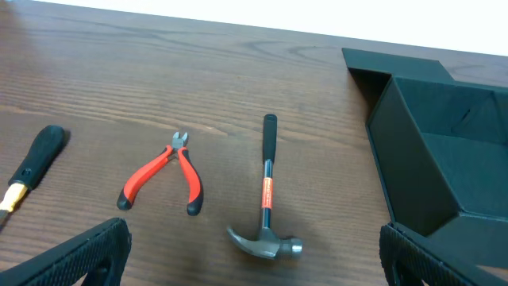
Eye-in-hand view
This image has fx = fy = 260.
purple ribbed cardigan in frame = False.
